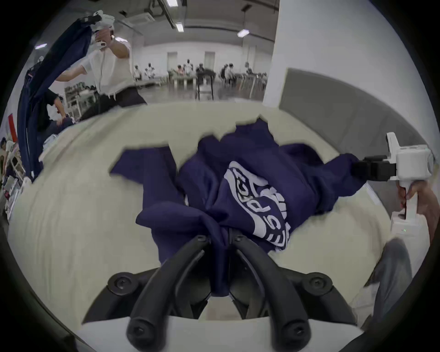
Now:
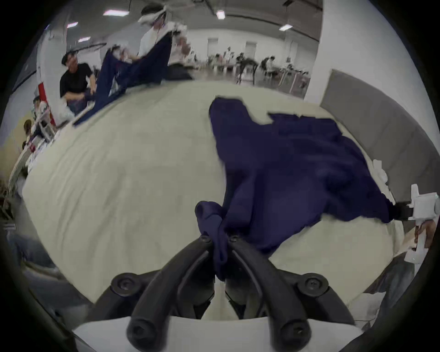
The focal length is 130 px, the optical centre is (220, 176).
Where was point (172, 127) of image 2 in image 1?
[108, 183]
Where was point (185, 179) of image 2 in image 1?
[120, 251]
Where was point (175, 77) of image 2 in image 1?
[128, 103]
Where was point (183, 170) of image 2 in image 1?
[117, 242]
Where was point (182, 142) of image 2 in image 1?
[115, 204]
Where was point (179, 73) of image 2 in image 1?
[132, 98]
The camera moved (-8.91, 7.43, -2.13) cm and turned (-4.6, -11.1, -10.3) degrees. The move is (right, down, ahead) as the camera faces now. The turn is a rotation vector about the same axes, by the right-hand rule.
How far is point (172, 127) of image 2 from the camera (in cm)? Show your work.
Same point in image 1: (108, 183)
Lens distortion: too large to triangulate
Depth by eye ≈ 29.4 cm
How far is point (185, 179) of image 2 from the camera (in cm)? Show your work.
Same point in image 1: (120, 251)
Lens distortion: too large to triangulate
Depth by eye ≈ 20.0 cm
